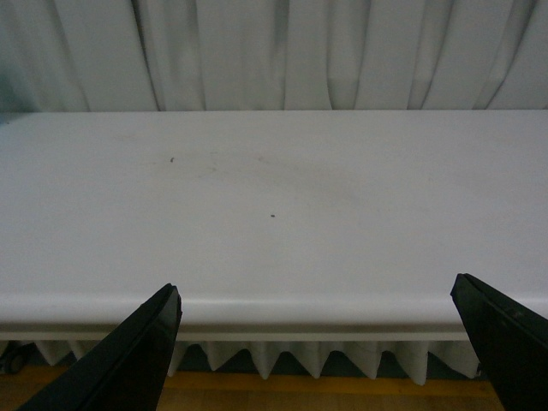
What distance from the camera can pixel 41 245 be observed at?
0.362 meters

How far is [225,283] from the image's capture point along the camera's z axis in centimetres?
31.1

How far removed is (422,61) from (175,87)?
17.51 inches

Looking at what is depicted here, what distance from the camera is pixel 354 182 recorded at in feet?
1.518

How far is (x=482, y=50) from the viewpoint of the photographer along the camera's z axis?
575 mm

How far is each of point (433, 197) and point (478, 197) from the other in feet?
0.188

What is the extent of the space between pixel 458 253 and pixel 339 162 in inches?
8.67

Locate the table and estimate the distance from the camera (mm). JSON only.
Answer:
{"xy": [275, 222], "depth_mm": 391}

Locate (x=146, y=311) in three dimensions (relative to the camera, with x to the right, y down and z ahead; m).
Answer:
(-0.032, 0.026, 0.086)

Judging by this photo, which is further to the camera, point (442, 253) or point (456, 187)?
point (456, 187)

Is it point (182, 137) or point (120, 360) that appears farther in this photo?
point (182, 137)

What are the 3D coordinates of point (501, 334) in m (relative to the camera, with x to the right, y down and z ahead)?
(0.054, 0.030, 0.080)

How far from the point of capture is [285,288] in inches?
12.03

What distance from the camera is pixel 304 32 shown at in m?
0.559

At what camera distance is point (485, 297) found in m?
0.086

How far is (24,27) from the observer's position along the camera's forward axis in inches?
22.18

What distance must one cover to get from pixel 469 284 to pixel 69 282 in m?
0.335

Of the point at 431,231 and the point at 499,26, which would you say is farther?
the point at 499,26
